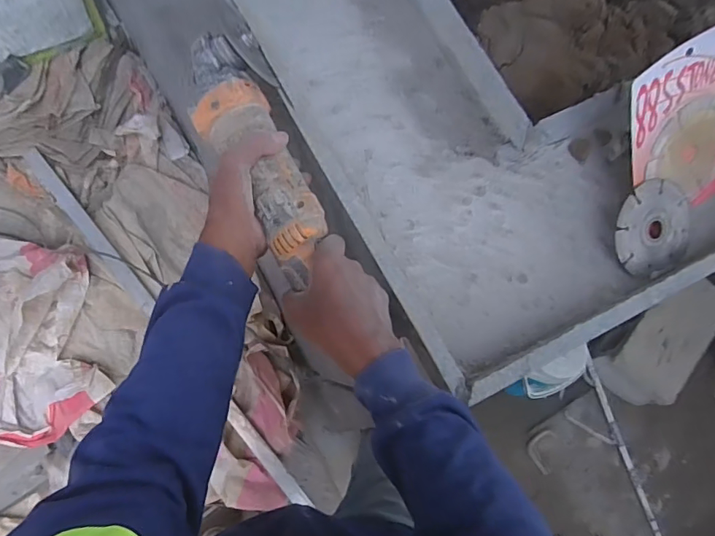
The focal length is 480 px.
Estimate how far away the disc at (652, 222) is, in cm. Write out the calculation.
Endpoints: (649, 179), (648, 277)
Physical span ≈ 10.4 cm
Span in the image = √((649 − 648)² + (277 − 179)²) = 98 px
Distance from the camera = focal length × physical span / span in the image = 480 × 10.4 / 98 = 50.9 cm
